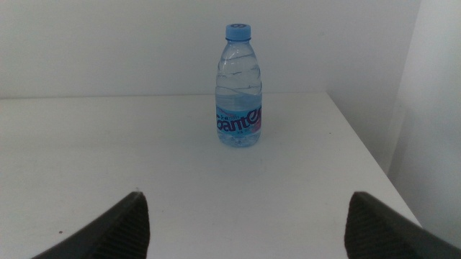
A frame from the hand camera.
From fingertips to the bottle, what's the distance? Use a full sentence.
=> The Euclidean distance from the gripper fingertips to the bottle is 31.1cm.
